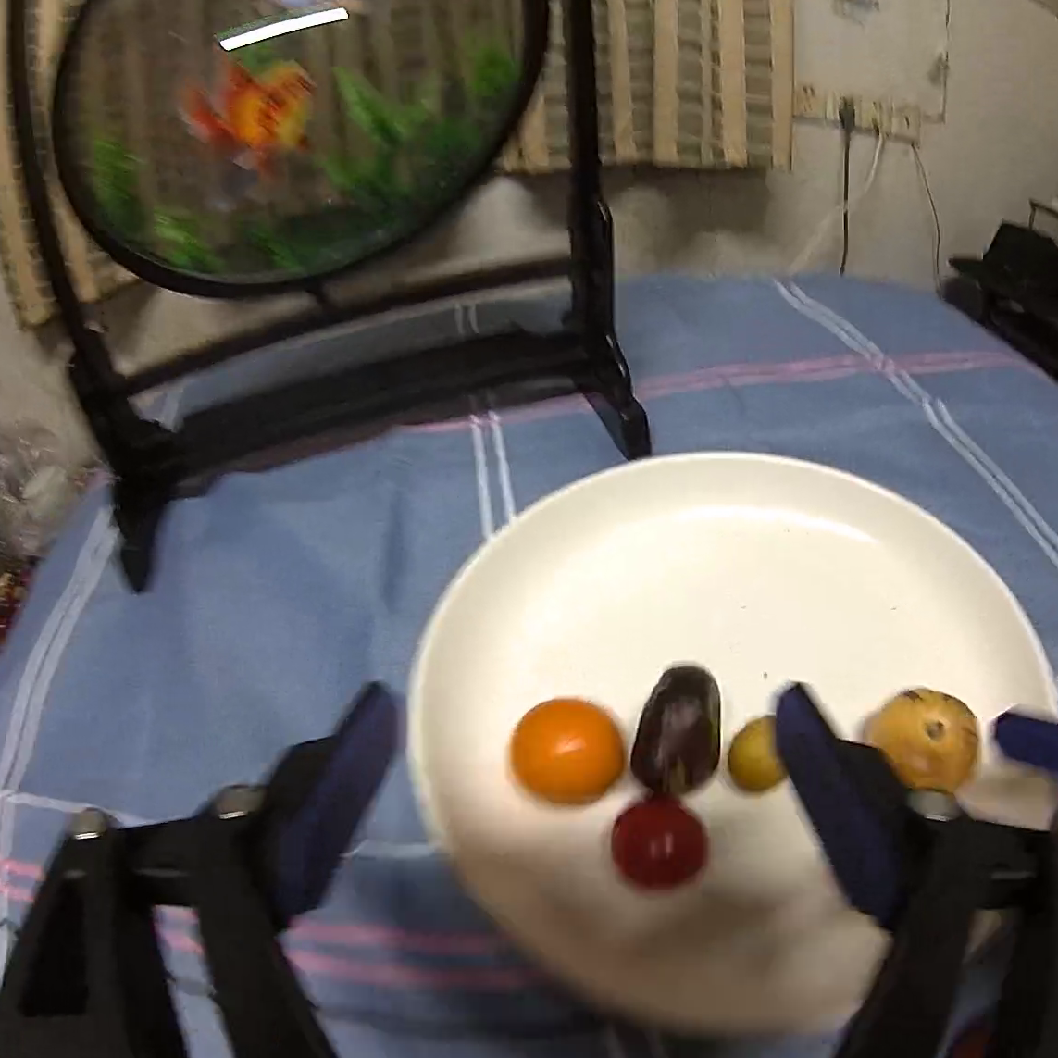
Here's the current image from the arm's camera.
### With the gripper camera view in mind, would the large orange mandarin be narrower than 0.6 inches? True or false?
False

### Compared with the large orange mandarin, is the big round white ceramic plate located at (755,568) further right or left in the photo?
Right

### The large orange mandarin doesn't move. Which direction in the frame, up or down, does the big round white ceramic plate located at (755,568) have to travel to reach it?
Down

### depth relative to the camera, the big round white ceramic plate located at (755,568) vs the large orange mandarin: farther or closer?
Farther

